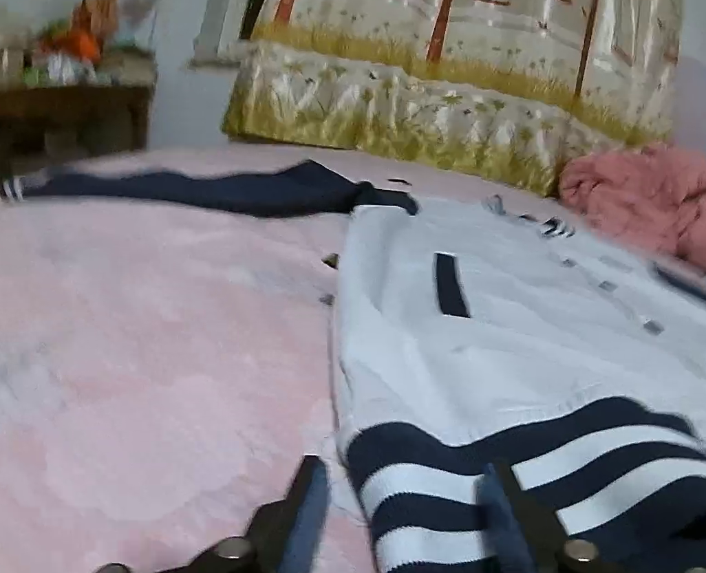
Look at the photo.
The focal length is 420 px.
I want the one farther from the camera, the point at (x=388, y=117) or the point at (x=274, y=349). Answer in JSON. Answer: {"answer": "point at (x=388, y=117)"}
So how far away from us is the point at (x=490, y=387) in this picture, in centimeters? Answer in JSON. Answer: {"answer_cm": 15.3}
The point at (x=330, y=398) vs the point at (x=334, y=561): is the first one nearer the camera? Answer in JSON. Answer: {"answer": false}
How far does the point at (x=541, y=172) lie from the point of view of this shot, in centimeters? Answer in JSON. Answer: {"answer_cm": 129.7}
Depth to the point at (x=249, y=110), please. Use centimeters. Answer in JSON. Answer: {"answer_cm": 127.3}
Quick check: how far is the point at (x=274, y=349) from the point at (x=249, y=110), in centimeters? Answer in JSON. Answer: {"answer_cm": 128.9}
